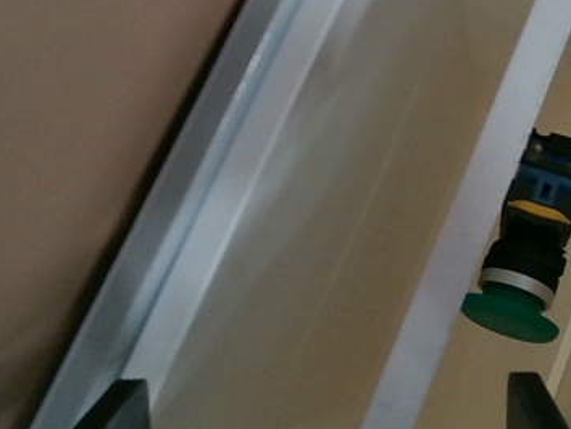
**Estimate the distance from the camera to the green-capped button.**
About 22.7 centimeters from the camera.

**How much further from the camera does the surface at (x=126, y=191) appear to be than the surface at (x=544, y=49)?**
Looks like 2.8 centimeters.

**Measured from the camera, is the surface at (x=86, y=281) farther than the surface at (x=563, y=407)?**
no

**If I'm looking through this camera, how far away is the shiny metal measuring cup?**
I don't see a shiny metal measuring cup.

